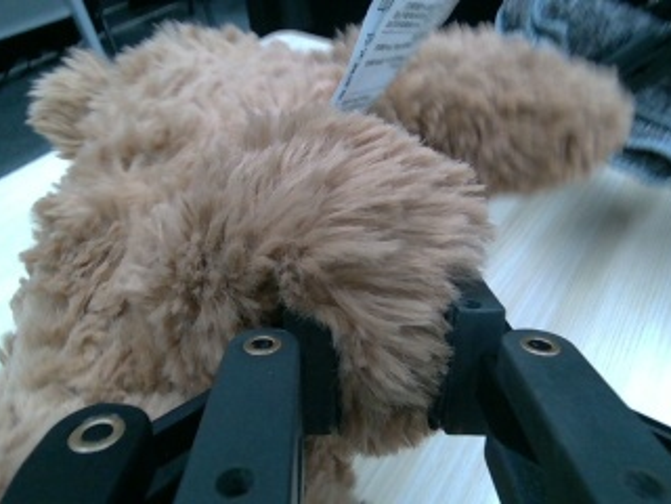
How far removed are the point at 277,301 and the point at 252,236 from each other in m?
0.01

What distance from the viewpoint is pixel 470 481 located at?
0.21m

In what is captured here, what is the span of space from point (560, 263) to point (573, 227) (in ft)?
0.12

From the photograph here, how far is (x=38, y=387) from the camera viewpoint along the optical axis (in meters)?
0.09

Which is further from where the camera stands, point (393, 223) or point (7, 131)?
point (7, 131)

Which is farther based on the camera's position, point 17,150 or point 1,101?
point 1,101

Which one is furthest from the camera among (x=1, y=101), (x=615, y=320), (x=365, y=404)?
(x=1, y=101)

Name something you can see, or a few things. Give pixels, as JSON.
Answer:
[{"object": "white label", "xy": [386, 43]}]

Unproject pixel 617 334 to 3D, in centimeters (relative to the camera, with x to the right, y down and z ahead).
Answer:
(15.9, 4.7, 25.3)

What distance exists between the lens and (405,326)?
81 mm

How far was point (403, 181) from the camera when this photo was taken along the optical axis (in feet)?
0.29

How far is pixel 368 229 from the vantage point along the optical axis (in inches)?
3.28

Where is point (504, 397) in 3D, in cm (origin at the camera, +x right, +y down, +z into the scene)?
(2.7, 2.3, 7.2)

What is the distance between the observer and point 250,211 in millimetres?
86

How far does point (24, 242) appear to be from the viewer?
326mm

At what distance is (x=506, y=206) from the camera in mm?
330

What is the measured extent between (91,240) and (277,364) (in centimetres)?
5.5
